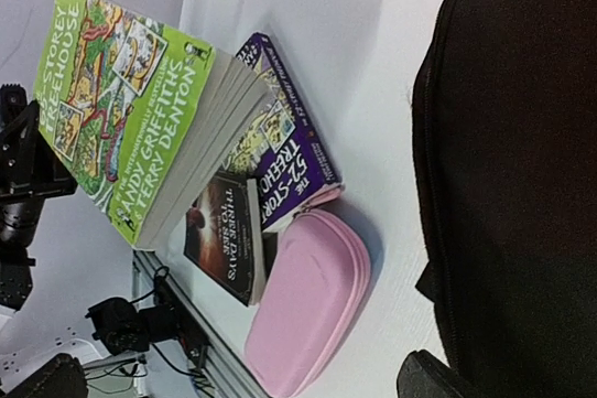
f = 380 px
Is the purple book seen at (281, 167) at a distance of less than 0.2 metres from the tips of the gripper fingers?
Answer:
no
Is the dark book seen at (232, 235) at a distance of less than 0.23 metres from the tips of the gripper fingers?
Answer:
no
Is the case seen at (308, 301) at a distance of less than 0.6 metres from the tips of the gripper fingers?
Answer:
yes
